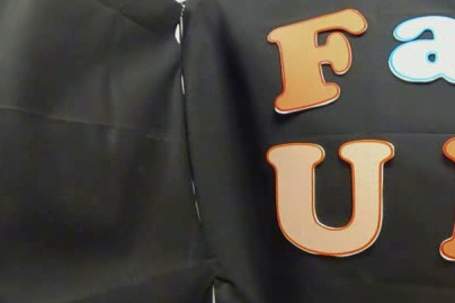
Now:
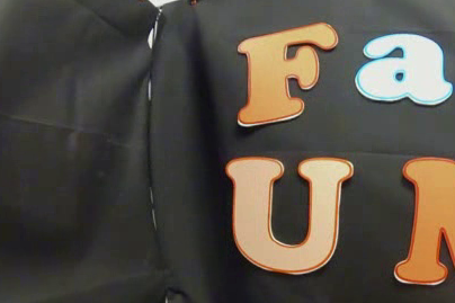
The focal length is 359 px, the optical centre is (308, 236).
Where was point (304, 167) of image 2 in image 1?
[345, 150]
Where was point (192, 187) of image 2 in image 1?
[233, 176]
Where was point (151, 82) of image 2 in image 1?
[183, 76]
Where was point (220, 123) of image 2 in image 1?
[257, 112]
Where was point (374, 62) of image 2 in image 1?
[405, 45]
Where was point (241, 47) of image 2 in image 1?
[271, 37]
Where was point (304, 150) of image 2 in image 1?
[343, 134]
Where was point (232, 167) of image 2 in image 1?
[272, 154]
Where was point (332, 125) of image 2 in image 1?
[369, 108]
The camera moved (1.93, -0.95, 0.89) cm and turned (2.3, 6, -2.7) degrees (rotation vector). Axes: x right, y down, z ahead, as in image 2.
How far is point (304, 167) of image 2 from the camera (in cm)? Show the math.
In image 1: (345, 150)
Lens distortion: too large to triangulate
Depth by eye ≈ 83.3 cm
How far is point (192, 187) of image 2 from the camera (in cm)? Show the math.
In image 1: (233, 176)
Lens distortion: too large to triangulate
Depth by eye ≈ 96.0 cm
